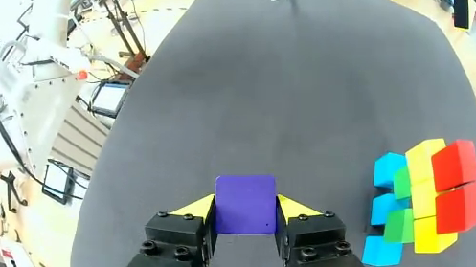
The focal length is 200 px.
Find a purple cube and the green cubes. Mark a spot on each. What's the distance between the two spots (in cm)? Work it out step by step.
Purple cube: pixel (245, 204), depth ~ 8.7 cm
Green cubes: pixel (399, 226), depth ~ 12.1 cm
Difference in the image plane ~ 13.6 cm
Depth difference = 12.1 - 8.7 = 3.4 cm
Straight-line distance = sqrt(difference in the image plane**2 + depth difference**2) = sqrt(13.6**2 + 3.4**2) = 14.0 cm
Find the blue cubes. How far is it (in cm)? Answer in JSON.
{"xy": [388, 170], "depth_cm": 16.7}
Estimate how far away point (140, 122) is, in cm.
23.4
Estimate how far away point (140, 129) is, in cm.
22.9
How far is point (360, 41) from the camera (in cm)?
29.5
